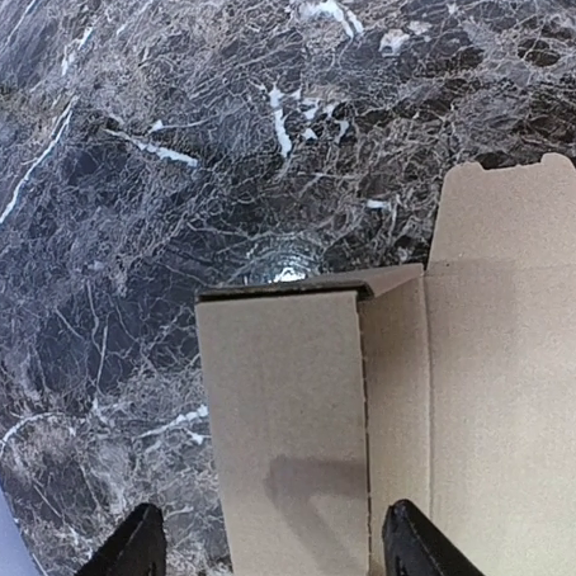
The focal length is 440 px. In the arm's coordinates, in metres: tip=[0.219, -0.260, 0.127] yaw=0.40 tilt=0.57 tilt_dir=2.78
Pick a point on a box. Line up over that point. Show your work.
Box: pixel (499, 387)
Where the gripper would land: (309, 491)
Error right in the picture ≈ 0.055 m
Error up in the picture ≈ 0.007 m
Picture right, in the arm's axes = (cos(yaw), sin(yaw)) = (cos(0.40), sin(0.40)) = (0.921, 0.389)
Picture up, in the arm's axes = (-sin(yaw), cos(yaw)) = (-0.389, 0.921)
Move = error right * picture right + error up * picture up = 0.055 * (0.921, 0.389) + 0.007 * (-0.389, 0.921) = (0.048, 0.028) m
New position = tip + move = (0.219, -0.260) + (0.048, 0.028) = (0.267, -0.232) m
Length of the move = sqrt(0.048^2 + 0.028^2) = 0.056 m
Lined up before moving (within 0.02 m)? 0.056 >= 0.02, so no
